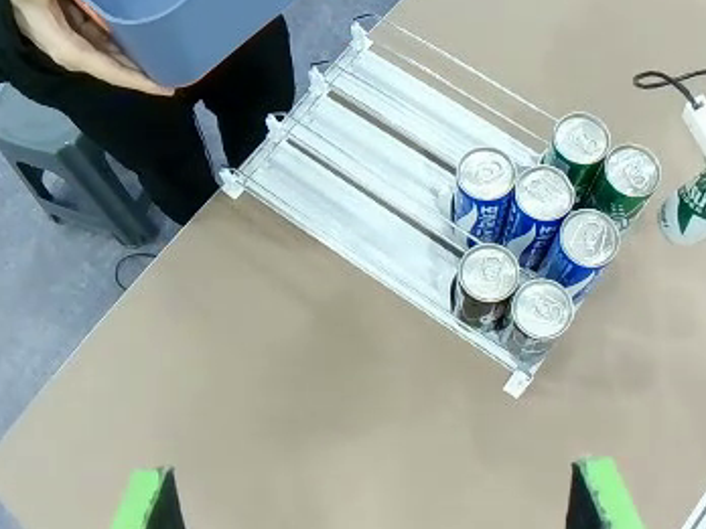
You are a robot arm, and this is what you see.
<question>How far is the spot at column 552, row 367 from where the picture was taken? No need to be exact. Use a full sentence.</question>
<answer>The spot at column 552, row 367 appears at a camera distance of 69cm.</answer>
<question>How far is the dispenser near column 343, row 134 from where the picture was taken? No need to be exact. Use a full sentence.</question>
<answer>The dispenser near column 343, row 134 appears at a camera distance of 79cm.</answer>
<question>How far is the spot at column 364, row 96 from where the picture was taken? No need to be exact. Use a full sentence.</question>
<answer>The spot at column 364, row 96 appears at a camera distance of 80cm.</answer>
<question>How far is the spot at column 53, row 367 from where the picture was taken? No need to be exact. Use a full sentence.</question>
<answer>The spot at column 53, row 367 appears at a camera distance of 166cm.</answer>
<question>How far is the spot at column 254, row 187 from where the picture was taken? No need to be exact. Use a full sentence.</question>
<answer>The spot at column 254, row 187 appears at a camera distance of 77cm.</answer>
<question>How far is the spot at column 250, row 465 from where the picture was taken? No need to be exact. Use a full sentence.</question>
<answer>The spot at column 250, row 465 appears at a camera distance of 69cm.</answer>
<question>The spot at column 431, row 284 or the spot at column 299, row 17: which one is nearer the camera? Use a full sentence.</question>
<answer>Weighing the spot at column 431, row 284 against the spot at column 299, row 17 for camera distance, the nearer is the spot at column 431, row 284.</answer>
